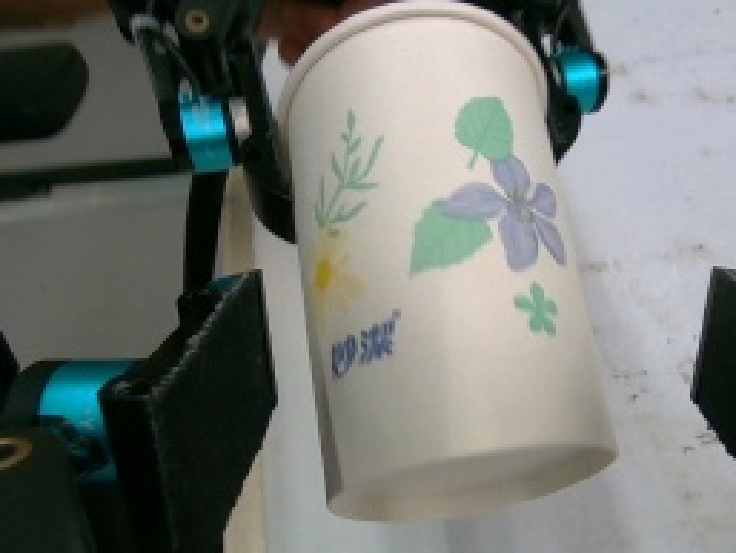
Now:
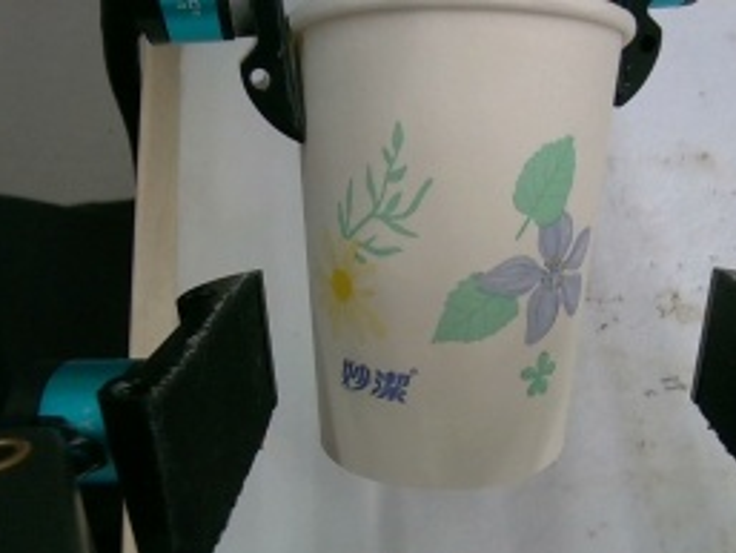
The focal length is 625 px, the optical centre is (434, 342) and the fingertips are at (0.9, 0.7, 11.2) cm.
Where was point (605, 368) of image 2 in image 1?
[642, 432]
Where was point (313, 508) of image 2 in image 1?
out of view
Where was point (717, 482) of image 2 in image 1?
out of view
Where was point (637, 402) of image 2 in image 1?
[676, 459]
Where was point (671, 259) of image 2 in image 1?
[685, 333]
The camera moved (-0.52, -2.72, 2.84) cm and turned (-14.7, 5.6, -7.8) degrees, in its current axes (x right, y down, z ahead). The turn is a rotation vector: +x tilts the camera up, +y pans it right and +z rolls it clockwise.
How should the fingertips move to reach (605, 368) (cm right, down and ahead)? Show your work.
Same point in image 1: (642, 432)
Lens distortion: small
Without the rotation = (642, 432) rotated by (14.7, -5.6, 7.8) degrees = (572, 293)
Parallax in y = 293 − 368 = -75 px
Pixels from centre = 293 − 342 = -49 px
Depth = (focal length × move down − pixels from centre × move ahead) ÷ parallax = (625 × (-2.72) − (-49) × 2.84) ÷ (-75) = (-1700 − (-139.16)) ÷ (-75) = -1560.84 ÷ (-75) = 20.8 cm
Right of the camera = (x − centre x) × depth ÷ focal length = (605 − 434) × 20.8 ÷ 625 = 5.7 cm
Down from the camera = (y − centre y) × depth ÷ focal length = (368 − 342) × 20.8 ÷ 625 = 0.9 cm
Offset = (right, down, depth) − fingertips = (5.7, 0.9, 20.8) − (0.9, 0.7, 11.2) = (4.8, 0.2, 9.6) cm
Is that point where the fingertips would close? no
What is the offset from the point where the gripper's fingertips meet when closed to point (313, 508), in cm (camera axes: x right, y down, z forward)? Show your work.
Same point in image 1: out of view, so can't triangulate
Estimated depth ≈ 17.9 cm
Right of the camera = (x − centre x) × depth ÷ focal length = (313 − 434) × 17.9 ÷ 625 = -3.5 cm
Down from the camera = (y − centre y) × depth ÷ focal length = (508 − 342) × 17.9 ÷ 625 = 4.8 cm
Offset = (right, down, depth) − fingertips = (-3.5, 4.8, 17.9) − (0.9, 0.7, 11.2) = (-4.4, 4.1, 6.7) cm
Is that point where the fingertips would close? no
